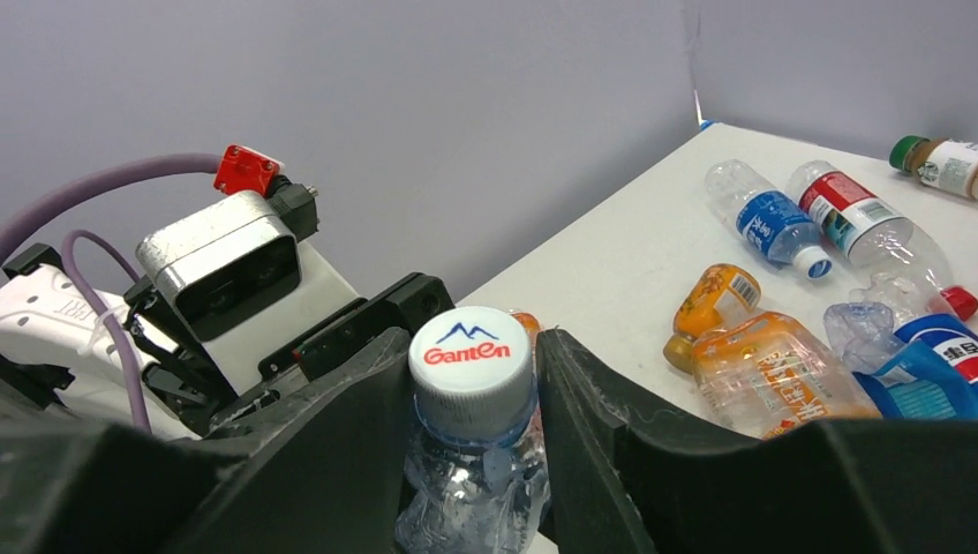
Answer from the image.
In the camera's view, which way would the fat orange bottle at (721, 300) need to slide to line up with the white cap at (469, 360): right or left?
left

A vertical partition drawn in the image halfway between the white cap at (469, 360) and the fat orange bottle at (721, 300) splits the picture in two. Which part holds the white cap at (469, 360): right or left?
left

